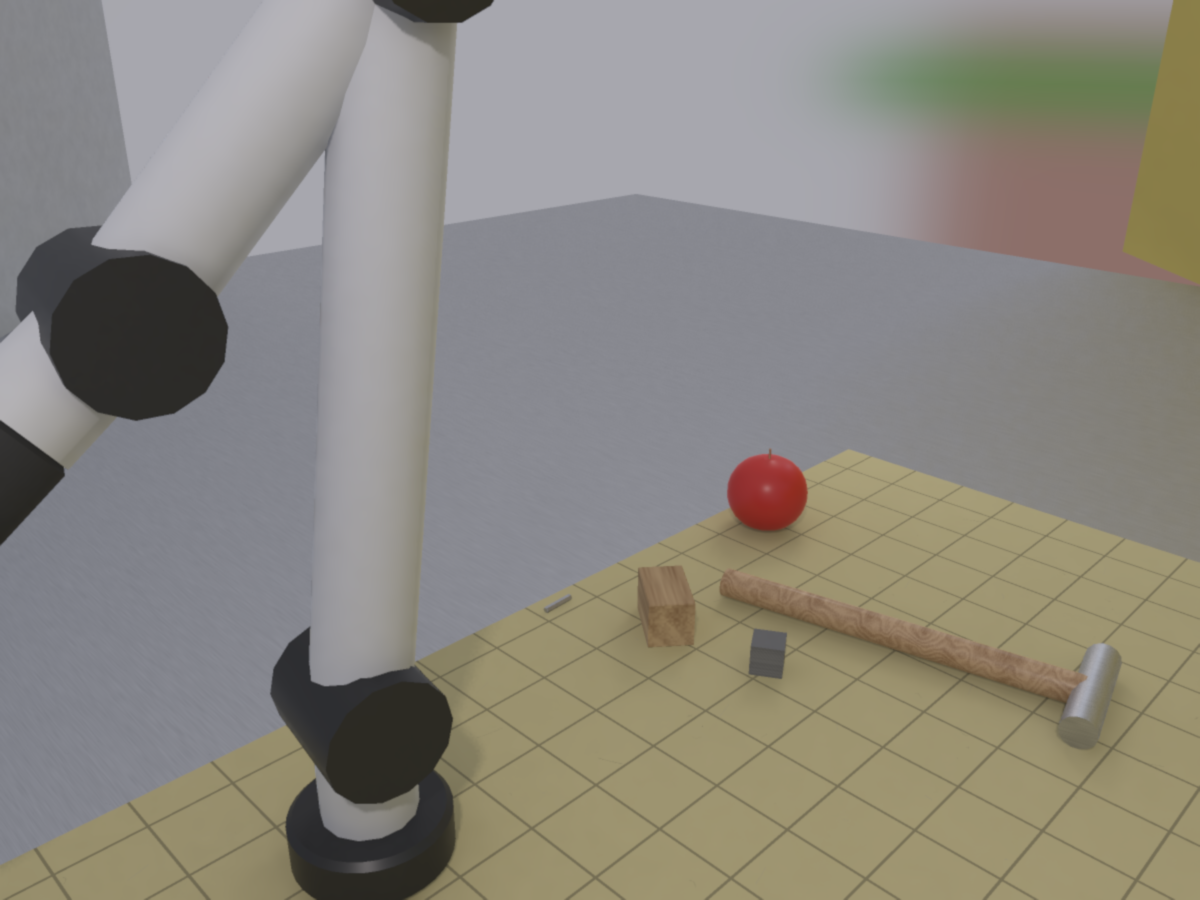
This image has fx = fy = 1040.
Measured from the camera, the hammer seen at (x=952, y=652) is 82 centimetres away.
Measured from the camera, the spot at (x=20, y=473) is 46 centimetres away.
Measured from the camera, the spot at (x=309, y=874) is 60 centimetres away.
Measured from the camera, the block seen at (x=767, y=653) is 82 centimetres away.
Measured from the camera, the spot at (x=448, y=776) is 71 centimetres away.
